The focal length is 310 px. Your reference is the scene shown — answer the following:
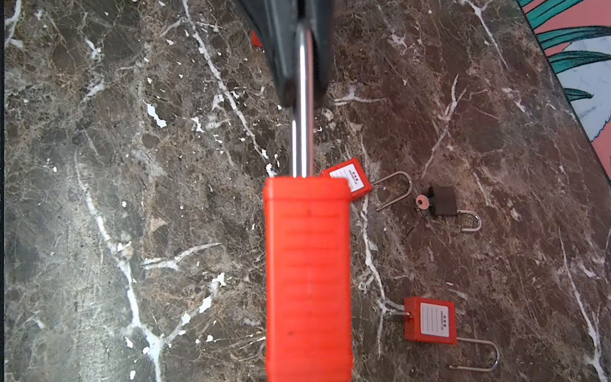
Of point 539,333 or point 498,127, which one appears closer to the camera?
point 539,333

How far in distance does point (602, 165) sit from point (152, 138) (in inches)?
24.68

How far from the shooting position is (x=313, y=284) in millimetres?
72

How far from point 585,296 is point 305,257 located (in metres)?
0.457

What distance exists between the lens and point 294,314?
71mm

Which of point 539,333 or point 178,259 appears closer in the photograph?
point 178,259

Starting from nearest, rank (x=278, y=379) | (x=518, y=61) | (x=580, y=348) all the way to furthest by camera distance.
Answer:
(x=278, y=379) < (x=580, y=348) < (x=518, y=61)

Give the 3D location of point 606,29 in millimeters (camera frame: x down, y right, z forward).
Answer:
(-211, 421, 466)

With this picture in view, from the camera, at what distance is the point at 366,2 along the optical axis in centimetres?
46.8

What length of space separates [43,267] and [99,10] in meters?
0.276

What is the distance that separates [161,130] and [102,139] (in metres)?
0.057

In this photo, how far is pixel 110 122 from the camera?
0.327 meters

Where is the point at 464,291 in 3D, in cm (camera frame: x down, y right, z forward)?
(10.5, 17.4, 34.2)

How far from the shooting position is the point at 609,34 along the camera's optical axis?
18.20 inches

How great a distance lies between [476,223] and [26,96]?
0.505m

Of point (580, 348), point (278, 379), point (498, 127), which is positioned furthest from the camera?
point (498, 127)

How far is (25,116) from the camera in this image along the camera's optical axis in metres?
0.312

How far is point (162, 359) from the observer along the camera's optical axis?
10.27 inches

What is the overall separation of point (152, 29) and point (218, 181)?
0.196 m

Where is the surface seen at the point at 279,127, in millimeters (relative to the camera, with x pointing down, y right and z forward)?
(-66, -30, 366)

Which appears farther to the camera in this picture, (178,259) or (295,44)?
(178,259)

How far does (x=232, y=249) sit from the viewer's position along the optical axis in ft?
1.004

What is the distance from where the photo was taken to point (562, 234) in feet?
1.299
